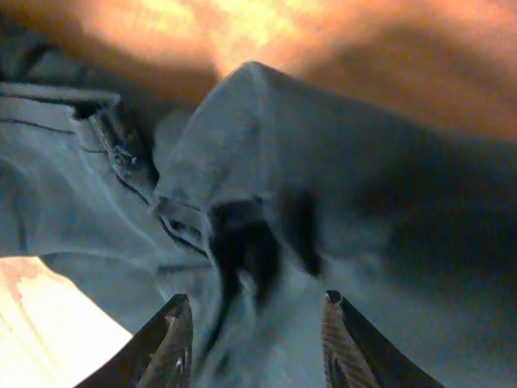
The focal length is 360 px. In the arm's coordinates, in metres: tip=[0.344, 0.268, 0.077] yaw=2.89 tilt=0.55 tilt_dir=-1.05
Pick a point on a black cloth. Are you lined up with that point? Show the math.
Black cloth: pixel (454, 214)
Spot straight below the gripper: (313, 266)
Gap right in the picture ≈ 0.052 m
Gap up in the picture ≈ 0.024 m
Picture right, in the arm's axes = (cos(yaw), sin(yaw)) = (cos(2.89), sin(2.89)) = (-0.969, 0.249)
Picture up, in the arm's axes = (-sin(yaw), cos(yaw)) = (-0.249, -0.969)
Move = gap right · picture right + gap up · picture up = 0.052 · (-0.969, 0.249) + 0.024 · (-0.249, -0.969) = (-0.056, -0.010) m
New position = tip + move = (0.344, 0.268) + (-0.056, -0.010) = (0.288, 0.258) m
Distance to move = √((-0.056)² + (-0.010)²) = 0.057 m
Lined up (within 0.02 m)? 0.057 ≥ 0.02, so no
